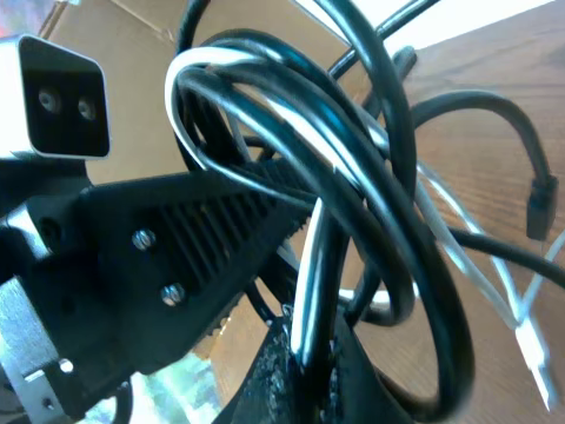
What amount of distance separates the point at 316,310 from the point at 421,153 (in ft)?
1.755

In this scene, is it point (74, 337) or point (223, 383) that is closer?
point (74, 337)

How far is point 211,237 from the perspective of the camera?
0.428 feet

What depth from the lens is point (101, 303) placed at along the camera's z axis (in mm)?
129

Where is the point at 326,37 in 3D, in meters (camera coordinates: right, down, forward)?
(0.101, -0.398, 0.859)

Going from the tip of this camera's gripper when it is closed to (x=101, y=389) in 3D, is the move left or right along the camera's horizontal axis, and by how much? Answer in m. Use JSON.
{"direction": "left", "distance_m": 0.060}

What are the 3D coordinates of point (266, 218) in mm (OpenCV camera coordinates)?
(-5, 2, 133)

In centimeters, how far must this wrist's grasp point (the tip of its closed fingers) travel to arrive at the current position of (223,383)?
76.0

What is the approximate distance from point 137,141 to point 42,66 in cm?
70.0

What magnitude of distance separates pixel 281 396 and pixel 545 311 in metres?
0.326

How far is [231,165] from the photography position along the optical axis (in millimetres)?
133

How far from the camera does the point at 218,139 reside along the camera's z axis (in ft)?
0.434

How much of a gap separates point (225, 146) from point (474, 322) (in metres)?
0.326

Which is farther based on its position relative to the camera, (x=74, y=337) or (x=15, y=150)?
(x=15, y=150)

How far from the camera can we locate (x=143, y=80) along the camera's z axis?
2.575 ft

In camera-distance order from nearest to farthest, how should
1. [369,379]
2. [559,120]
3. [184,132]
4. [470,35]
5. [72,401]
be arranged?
[369,379] → [72,401] → [184,132] → [559,120] → [470,35]

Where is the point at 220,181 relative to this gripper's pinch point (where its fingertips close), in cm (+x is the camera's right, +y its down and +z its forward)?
(-2.6, -4.5, 3.8)

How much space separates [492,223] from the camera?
0.390m

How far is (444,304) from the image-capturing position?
0.073 meters

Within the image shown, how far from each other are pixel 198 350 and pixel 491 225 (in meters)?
0.748

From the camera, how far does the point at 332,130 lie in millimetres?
76

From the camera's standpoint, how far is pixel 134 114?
0.792 m

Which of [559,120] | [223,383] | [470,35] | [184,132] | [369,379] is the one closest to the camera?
[369,379]

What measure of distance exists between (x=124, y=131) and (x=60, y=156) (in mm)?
702

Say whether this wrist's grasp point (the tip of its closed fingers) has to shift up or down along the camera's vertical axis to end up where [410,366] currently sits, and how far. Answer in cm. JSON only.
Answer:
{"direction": "down", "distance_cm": 12.8}

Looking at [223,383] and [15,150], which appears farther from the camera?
[223,383]

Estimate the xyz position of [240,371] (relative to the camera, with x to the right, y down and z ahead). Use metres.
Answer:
(-0.078, 0.303, 0.732)
